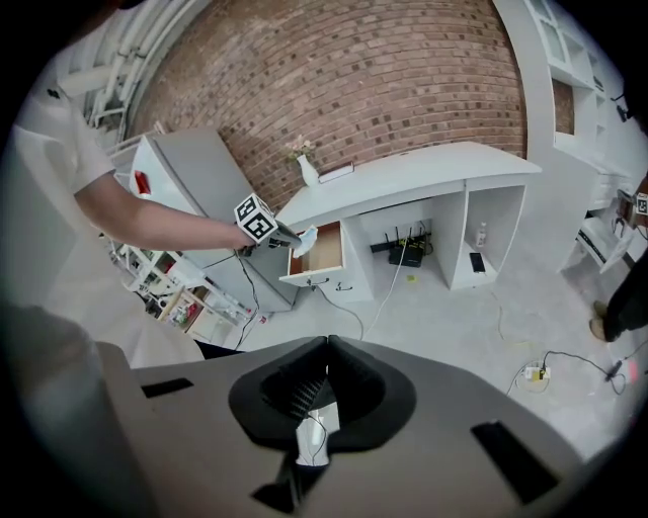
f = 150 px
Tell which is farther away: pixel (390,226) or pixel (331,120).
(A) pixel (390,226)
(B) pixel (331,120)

A

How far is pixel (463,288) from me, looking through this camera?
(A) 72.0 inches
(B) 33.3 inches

B

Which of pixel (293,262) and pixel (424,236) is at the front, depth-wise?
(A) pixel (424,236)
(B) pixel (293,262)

B

